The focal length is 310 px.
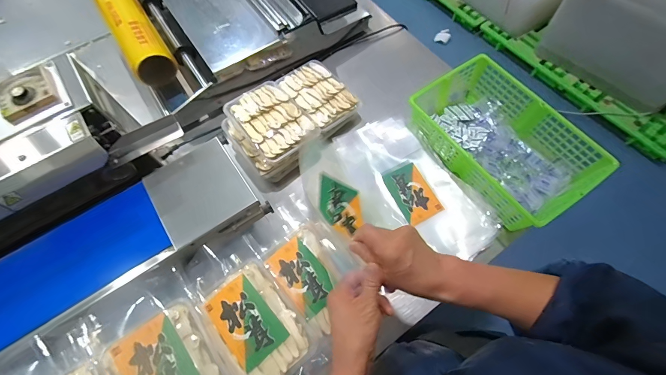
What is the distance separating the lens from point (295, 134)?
24.76 inches

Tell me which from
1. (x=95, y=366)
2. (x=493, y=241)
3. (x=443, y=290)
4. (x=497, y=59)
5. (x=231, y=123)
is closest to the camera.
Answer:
(x=443, y=290)

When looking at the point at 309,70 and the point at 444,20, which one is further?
the point at 444,20

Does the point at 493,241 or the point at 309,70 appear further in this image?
the point at 309,70

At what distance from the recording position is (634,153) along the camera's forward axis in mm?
1497

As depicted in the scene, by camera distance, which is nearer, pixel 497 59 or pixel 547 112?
pixel 547 112

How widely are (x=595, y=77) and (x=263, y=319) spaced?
1970 mm

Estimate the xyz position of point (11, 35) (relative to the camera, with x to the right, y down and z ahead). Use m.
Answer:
(-0.950, -0.449, 0.910)

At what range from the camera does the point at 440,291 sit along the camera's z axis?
0.354m

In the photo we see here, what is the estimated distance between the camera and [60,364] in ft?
1.433

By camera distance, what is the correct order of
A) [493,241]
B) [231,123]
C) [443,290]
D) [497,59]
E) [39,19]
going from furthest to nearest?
[497,59]
[39,19]
[231,123]
[493,241]
[443,290]

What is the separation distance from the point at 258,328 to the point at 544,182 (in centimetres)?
61.3

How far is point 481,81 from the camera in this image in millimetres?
701

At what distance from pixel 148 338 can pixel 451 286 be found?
41.1 cm

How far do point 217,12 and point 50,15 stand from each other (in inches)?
26.67

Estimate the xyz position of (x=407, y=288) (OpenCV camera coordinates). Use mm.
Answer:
(87, 117, 360)

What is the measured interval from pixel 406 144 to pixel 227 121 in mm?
395

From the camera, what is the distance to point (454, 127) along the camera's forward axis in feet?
2.257

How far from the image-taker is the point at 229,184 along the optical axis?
1.864 ft

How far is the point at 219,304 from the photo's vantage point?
1.545ft

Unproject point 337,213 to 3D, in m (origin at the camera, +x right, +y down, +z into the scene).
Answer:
(0.007, 0.038, 0.449)

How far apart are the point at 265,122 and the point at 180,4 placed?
402mm

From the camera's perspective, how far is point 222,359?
0.448 meters
